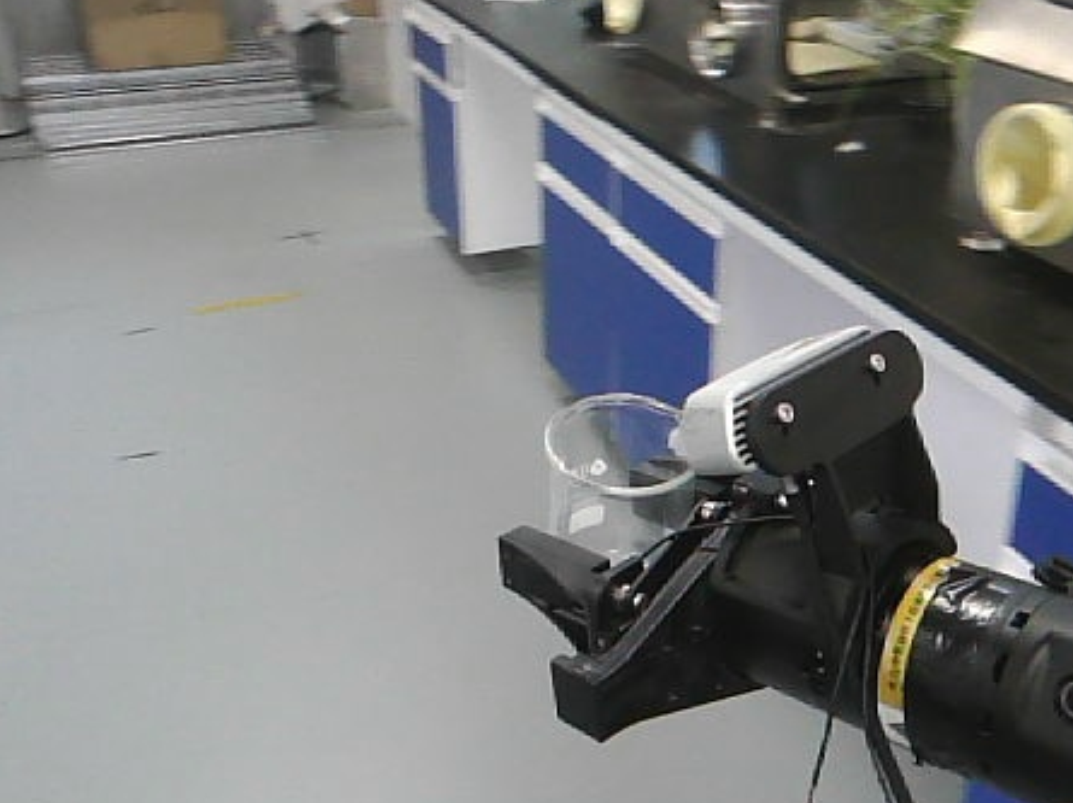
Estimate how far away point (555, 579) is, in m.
0.408
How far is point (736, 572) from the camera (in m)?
0.363
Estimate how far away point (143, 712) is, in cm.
182.7
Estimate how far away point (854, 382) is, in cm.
34.3
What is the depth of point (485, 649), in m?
1.968
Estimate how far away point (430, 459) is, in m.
2.477
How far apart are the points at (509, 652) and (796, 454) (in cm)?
172.4
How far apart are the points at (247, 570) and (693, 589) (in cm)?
190.3
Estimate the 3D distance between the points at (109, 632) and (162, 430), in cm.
69.1
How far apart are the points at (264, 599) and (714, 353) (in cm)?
88.5
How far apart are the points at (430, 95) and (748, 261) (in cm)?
147.0
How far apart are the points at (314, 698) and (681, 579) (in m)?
1.621
